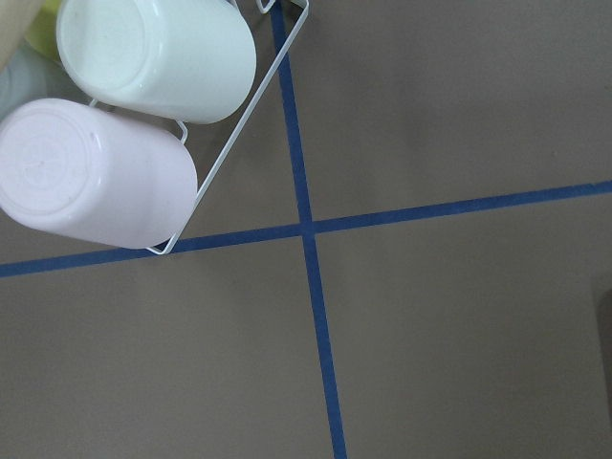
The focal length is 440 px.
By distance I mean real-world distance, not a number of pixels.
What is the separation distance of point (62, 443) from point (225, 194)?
0.747 feet

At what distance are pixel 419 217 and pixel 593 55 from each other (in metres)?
0.195

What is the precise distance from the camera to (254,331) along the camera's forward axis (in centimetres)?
34.6

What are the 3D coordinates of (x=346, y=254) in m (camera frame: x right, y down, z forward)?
(0.032, 0.018, 0.350)

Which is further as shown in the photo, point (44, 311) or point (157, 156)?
point (44, 311)

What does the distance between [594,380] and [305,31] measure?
36.0 centimetres

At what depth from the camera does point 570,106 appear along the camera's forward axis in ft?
1.174

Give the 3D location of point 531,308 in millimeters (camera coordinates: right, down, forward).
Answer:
(178, 61, 353)

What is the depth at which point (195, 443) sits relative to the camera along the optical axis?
13.47 inches

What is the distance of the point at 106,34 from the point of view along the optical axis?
19.2cm

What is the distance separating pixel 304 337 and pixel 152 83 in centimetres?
22.0

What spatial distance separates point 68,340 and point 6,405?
0.225 ft

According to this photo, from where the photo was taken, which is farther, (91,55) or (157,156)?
(157,156)

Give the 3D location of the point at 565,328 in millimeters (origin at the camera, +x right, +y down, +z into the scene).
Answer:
(206, 77, 353)

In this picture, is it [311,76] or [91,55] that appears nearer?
[91,55]

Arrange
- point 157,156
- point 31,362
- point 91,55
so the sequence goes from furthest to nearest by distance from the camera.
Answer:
point 31,362, point 157,156, point 91,55

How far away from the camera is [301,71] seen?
0.352 metres

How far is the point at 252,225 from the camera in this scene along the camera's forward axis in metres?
0.348

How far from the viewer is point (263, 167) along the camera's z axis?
0.350 meters

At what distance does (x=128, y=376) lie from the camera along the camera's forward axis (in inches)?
13.47

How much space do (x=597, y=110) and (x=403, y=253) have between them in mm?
197

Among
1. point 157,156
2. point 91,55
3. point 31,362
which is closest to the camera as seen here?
point 91,55

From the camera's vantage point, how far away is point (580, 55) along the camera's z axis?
0.359m
